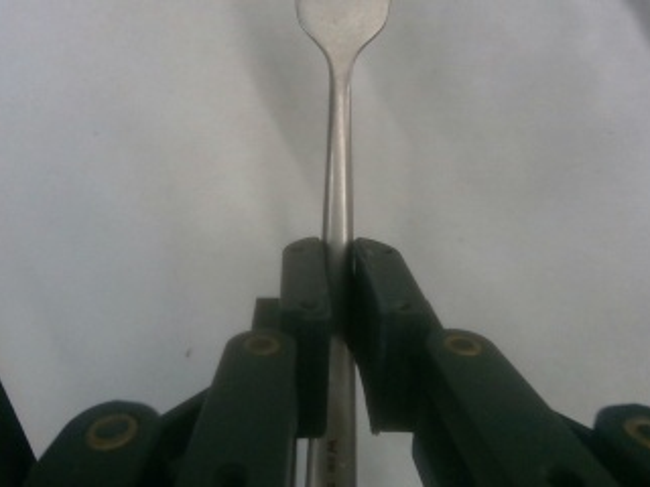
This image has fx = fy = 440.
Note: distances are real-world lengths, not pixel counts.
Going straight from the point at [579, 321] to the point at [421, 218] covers 6.1 centimetres.
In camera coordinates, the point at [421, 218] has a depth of 14.7 centimetres.
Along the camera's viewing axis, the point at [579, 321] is 14.7 centimetres out.
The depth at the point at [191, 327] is 13.9 centimetres.
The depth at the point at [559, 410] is 14.4 centimetres.
